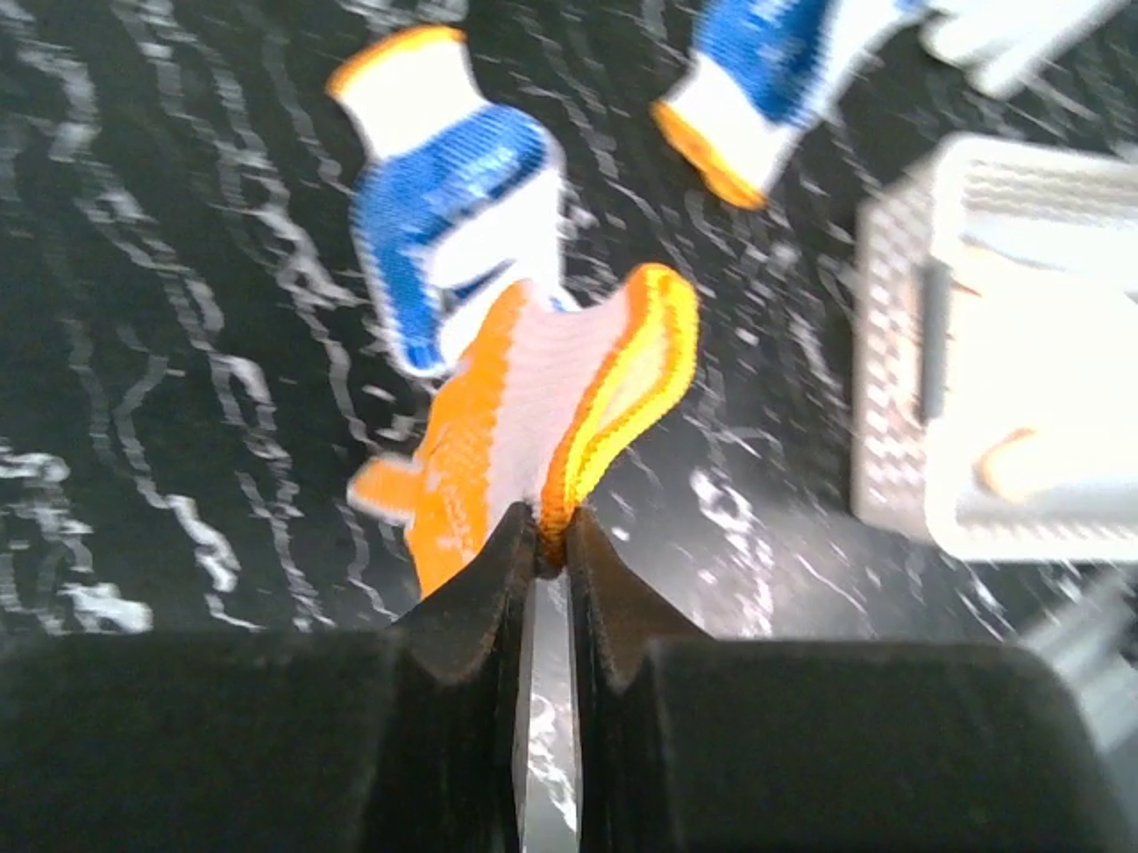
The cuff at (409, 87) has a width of 5 centimeters.
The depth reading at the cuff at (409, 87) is 35 centimeters.
